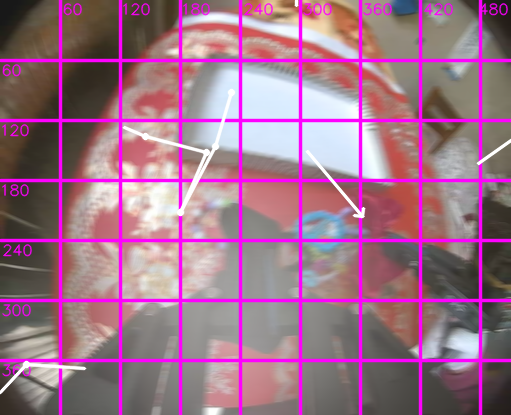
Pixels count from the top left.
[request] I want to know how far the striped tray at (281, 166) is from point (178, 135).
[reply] 5.0 inches
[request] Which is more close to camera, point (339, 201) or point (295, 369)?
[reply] point (295, 369)
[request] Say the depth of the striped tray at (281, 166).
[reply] 9.3 inches
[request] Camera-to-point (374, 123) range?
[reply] 12.0 inches
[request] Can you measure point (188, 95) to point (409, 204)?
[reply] 17.7 inches
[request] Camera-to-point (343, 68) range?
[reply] 14.5 inches
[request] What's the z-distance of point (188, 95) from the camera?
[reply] 8.7 inches
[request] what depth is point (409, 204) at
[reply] 12.5 inches
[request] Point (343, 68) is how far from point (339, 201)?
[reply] 14.8 inches
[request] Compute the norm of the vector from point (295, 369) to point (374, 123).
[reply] 16.9 inches
